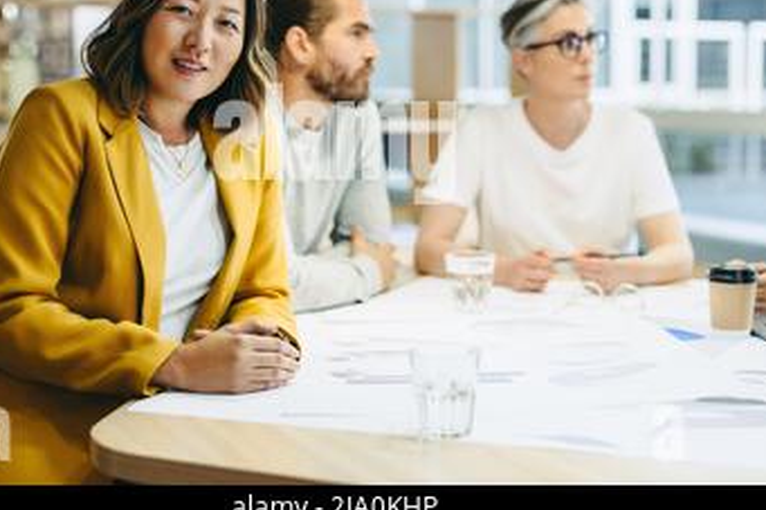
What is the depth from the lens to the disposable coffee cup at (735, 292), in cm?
196.2
